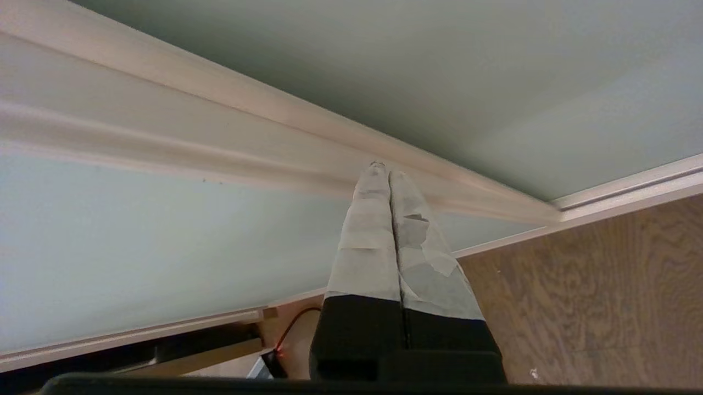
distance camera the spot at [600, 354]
~67.4cm
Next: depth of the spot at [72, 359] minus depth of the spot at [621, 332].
~21.5cm
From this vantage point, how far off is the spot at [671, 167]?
~57.6cm
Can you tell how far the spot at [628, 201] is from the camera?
~62.4cm
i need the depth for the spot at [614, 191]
~61.8cm
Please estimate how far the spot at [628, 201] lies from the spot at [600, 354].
~30.2cm
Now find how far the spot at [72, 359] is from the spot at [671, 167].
~135.1cm
